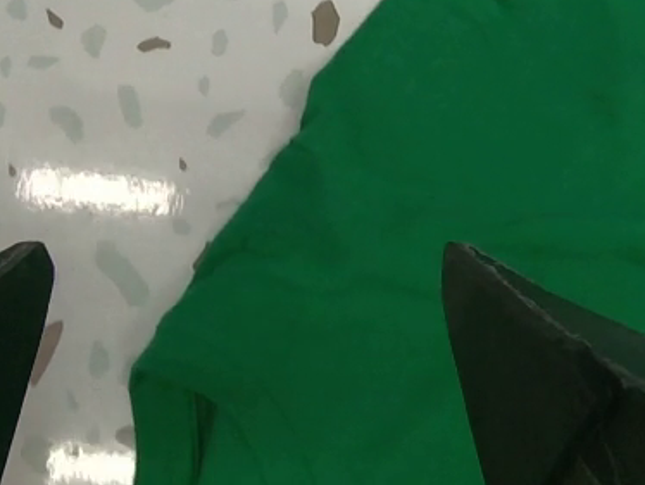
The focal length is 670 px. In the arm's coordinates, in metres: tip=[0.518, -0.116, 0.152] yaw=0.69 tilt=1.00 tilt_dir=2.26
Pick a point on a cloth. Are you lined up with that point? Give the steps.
Cloth: pixel (551, 106)
Where the gripper would land if lowered straight down: (257, 254)
Error right in the picture ~ 0.125 m
Error up in the picture ~ 0.062 m
Picture right, in the arm's axes = (cos(yaw), sin(yaw)) = (cos(0.69), sin(0.69)) = (0.771, 0.637)
Picture up, in the arm's axes = (-sin(yaw), cos(yaw)) = (-0.637, 0.771)
Move = error right * picture right + error up * picture up = 0.125 * (0.771, 0.637) + 0.062 * (-0.637, 0.771) = (0.057, 0.127) m
Target = tip + move = (0.518, -0.116) + (0.057, 0.127) = (0.575, 0.011) m
Distance to move = sqrt(0.057**2 + 0.127**2) = 0.139 m
Lined up (within 0.02 m)? 0.139 >= 0.02, so no
